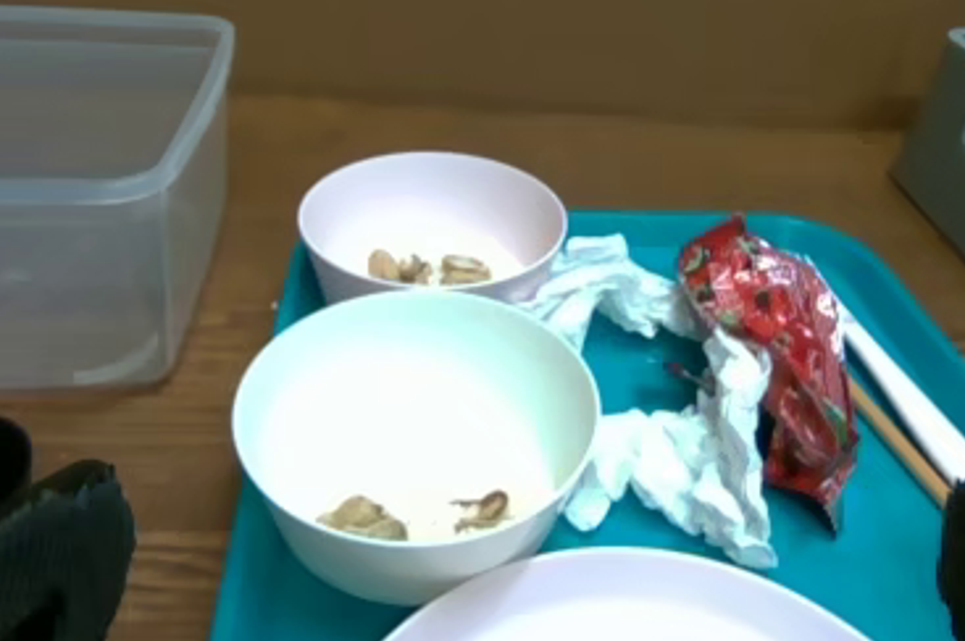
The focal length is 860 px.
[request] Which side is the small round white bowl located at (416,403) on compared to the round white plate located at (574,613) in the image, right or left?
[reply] left
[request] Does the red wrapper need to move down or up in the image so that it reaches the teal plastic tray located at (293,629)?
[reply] down
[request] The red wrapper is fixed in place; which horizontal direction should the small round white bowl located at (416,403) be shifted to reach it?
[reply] right
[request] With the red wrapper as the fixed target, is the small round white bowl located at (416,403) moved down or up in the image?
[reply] up
